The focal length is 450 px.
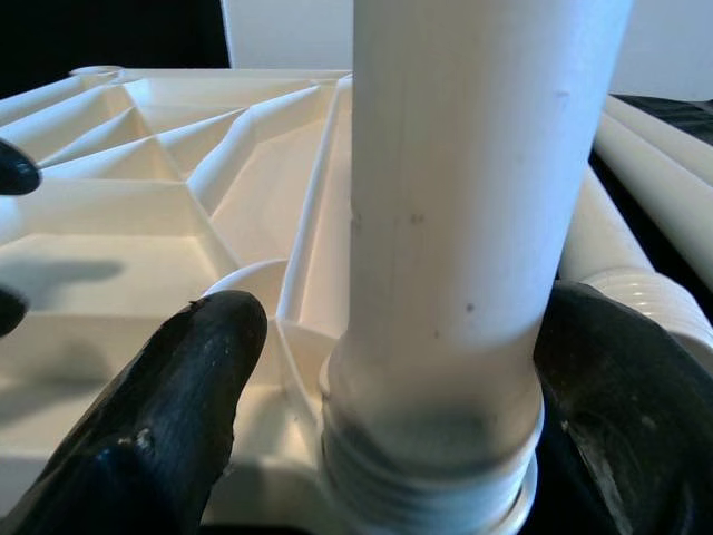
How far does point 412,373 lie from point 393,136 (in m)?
0.040

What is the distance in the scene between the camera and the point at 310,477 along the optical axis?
10.5 cm

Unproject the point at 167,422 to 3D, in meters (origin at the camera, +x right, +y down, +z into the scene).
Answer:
(-0.025, 0.022, 0.060)

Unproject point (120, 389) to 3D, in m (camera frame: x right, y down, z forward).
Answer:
(-0.033, 0.018, 0.064)

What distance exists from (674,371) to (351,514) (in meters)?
0.066

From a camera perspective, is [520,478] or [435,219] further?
[520,478]

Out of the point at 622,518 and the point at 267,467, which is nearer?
the point at 622,518

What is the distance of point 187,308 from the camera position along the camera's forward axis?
8.5 cm

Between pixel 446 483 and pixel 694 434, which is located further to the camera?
pixel 446 483

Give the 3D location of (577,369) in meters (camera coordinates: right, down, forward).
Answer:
(0.038, 0.018, 0.076)

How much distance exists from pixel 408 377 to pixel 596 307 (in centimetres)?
3.5

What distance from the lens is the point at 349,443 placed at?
8.9 centimetres

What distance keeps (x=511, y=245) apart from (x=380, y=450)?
4.6cm

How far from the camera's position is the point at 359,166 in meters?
0.068

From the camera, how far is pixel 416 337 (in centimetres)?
7.3

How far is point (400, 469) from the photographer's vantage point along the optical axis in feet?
0.271

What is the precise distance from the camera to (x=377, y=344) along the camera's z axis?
0.258 feet

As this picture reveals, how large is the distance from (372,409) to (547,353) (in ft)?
0.112

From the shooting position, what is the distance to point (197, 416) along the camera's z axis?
0.065 metres

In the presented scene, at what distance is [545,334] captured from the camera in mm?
84

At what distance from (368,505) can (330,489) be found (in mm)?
12
